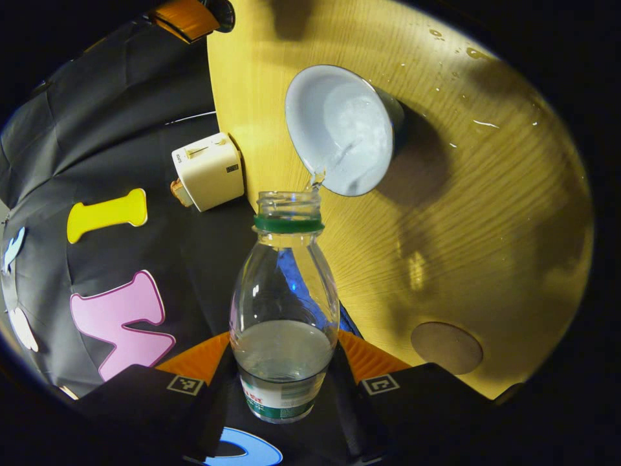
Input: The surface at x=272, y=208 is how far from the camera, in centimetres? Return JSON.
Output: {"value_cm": 9.1}
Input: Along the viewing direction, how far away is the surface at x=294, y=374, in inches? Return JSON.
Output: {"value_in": 3.3}
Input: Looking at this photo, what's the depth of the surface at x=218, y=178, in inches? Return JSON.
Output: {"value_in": 16.8}
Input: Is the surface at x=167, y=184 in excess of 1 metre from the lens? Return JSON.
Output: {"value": false}
